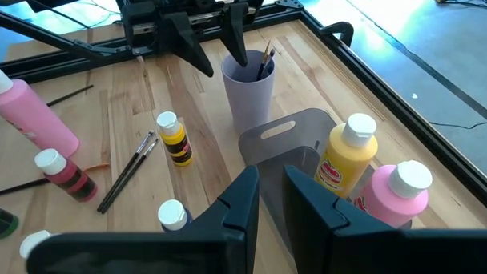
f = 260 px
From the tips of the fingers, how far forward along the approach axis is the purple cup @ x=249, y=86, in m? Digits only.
0.245

